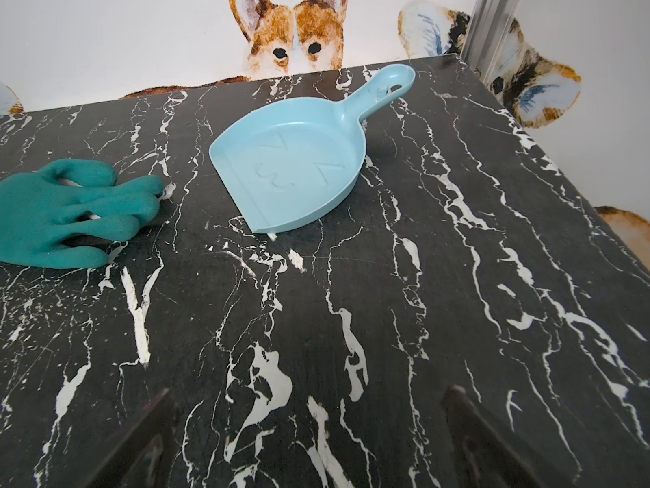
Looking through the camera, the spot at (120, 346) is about 18 cm away.
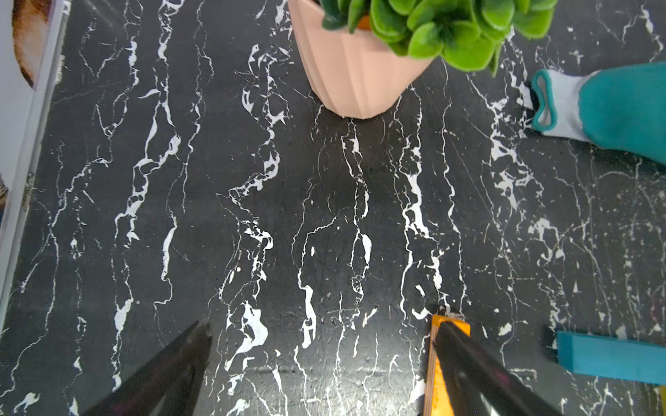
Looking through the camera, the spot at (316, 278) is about 22 cm away.
